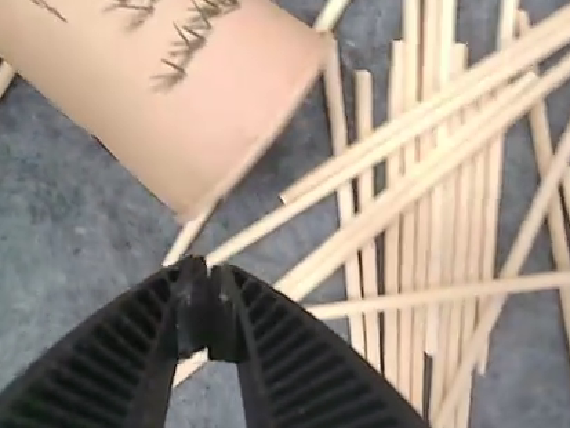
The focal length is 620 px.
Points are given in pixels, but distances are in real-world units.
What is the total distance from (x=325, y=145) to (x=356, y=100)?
0.021 metres

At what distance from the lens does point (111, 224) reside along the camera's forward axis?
234 mm

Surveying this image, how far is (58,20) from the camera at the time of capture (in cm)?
15.4

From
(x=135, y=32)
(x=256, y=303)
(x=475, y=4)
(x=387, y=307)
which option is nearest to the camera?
(x=256, y=303)

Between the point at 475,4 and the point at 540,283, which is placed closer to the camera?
the point at 475,4

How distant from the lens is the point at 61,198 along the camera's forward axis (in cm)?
22.8

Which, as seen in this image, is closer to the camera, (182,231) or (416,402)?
(182,231)

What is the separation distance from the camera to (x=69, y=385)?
3.71 inches

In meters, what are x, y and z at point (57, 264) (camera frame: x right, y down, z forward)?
(-0.087, 0.019, 0.236)

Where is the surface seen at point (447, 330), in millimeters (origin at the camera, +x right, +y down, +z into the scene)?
(67, 48, 264)

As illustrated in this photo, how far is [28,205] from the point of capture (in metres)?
0.227

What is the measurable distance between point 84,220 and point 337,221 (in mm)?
97

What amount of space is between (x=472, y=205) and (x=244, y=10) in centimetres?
13.1

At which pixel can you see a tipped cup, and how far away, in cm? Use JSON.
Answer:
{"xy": [137, 39], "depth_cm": 15.6}

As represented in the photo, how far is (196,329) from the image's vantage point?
0.122 meters

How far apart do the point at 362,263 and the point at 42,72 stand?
0.463ft

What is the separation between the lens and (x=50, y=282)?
238 millimetres

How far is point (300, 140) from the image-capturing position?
23.4 centimetres
